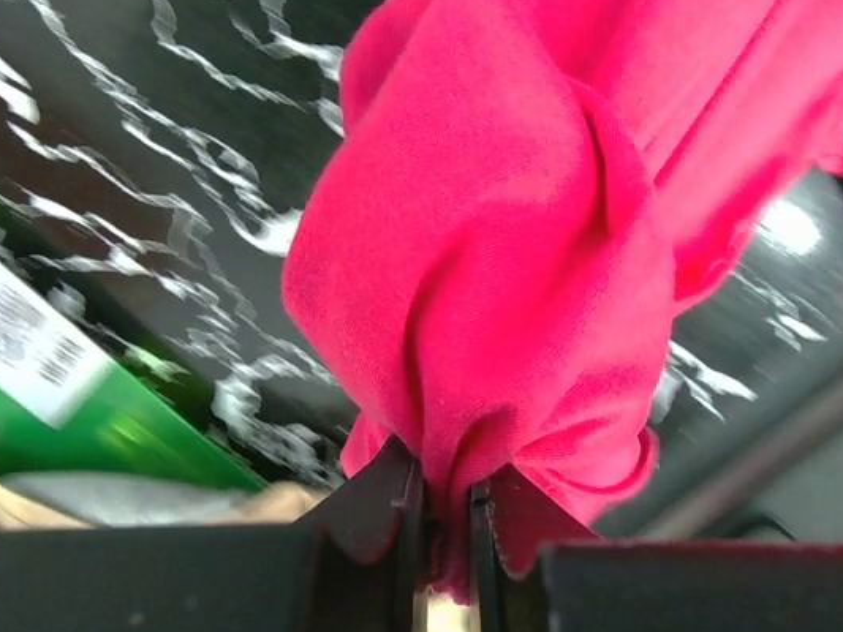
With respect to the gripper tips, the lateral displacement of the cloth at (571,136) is 0.8 inches to the right.
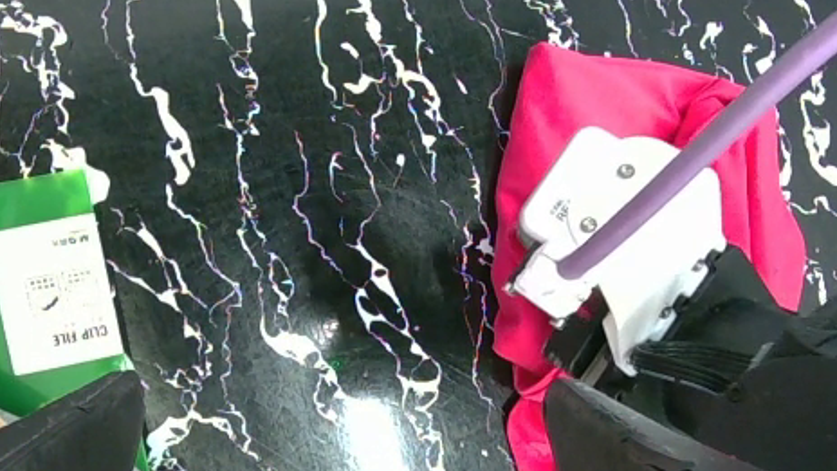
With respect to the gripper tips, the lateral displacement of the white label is 5.7 inches to the left.
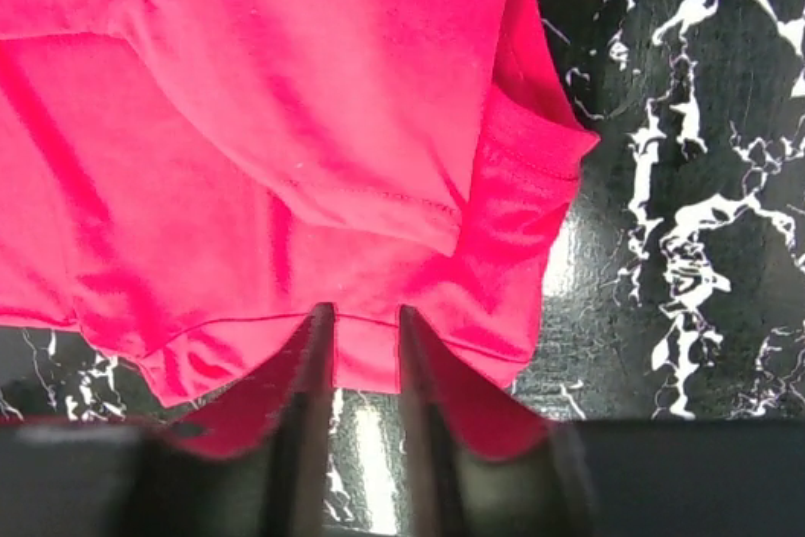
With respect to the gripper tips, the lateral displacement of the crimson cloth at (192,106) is 2.9 inches to the left.
